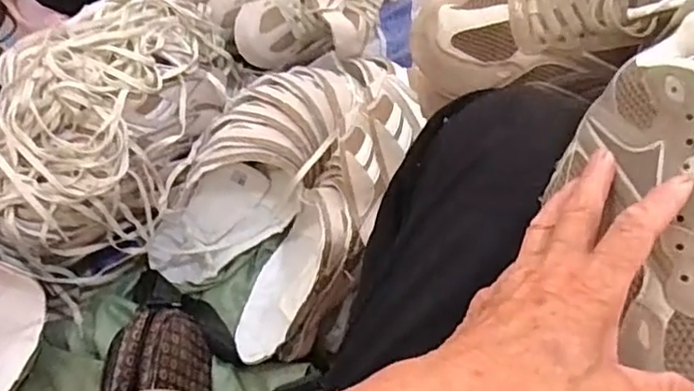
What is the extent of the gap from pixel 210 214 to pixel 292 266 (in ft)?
0.447

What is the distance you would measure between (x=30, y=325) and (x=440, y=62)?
0.508 meters

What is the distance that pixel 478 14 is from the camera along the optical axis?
0.468 meters

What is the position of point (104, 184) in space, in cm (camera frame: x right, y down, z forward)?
(-27.6, -1.2, 69.9)

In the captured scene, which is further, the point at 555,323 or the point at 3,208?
the point at 3,208

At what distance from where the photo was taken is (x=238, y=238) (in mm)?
848

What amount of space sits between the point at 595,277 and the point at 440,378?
0.080 metres

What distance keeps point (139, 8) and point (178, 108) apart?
12.9cm

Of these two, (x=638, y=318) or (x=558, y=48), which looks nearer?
(x=638, y=318)

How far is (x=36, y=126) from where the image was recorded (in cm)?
67.5

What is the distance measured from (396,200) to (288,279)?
0.369 meters

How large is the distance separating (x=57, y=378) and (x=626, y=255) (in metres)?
0.715

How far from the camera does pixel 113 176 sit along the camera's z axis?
2.291 ft

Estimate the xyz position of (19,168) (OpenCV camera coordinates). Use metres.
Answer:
(-0.362, -0.029, 0.680)

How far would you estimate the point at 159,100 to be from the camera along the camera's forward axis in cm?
78.3

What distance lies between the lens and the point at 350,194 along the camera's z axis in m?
0.684

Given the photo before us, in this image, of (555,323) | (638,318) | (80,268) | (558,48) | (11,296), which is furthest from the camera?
(80,268)

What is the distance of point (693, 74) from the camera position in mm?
305

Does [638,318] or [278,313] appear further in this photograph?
[278,313]

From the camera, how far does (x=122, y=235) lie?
779 millimetres

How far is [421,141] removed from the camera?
1.476ft

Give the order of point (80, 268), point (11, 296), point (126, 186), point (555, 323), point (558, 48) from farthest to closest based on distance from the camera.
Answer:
point (80, 268), point (126, 186), point (11, 296), point (558, 48), point (555, 323)

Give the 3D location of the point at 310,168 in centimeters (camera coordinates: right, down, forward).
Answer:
(-4.6, -3.4, 79.0)
